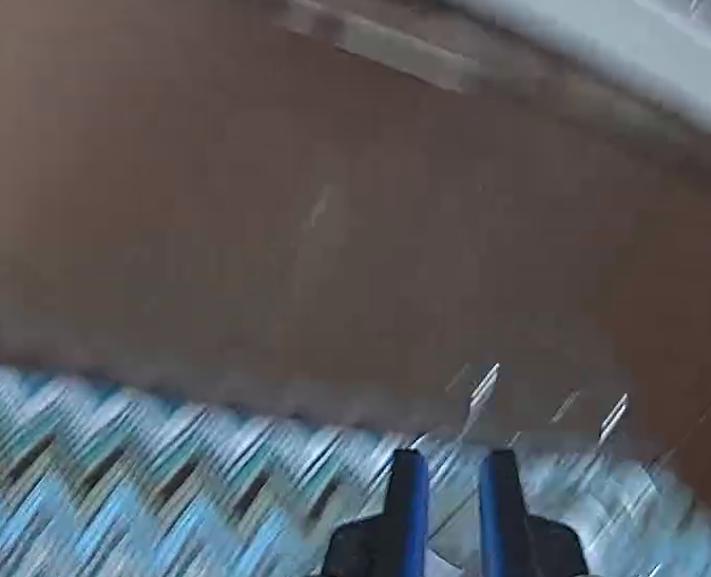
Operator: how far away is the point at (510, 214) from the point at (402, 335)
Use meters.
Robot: 0.102 m
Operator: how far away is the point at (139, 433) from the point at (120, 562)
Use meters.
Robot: 0.090 m
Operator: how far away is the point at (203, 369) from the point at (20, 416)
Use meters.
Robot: 0.122 m
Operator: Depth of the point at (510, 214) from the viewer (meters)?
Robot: 0.341 m
